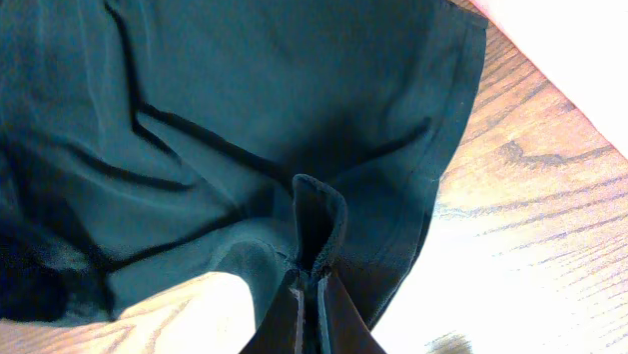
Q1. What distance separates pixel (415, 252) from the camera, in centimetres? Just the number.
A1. 26.9

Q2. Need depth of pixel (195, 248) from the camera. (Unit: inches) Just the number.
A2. 12.3

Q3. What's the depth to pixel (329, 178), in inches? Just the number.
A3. 10.8

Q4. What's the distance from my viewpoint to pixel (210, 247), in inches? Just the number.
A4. 12.1

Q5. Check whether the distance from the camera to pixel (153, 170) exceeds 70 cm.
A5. No.

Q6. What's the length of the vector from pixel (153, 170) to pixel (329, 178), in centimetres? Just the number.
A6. 17.8

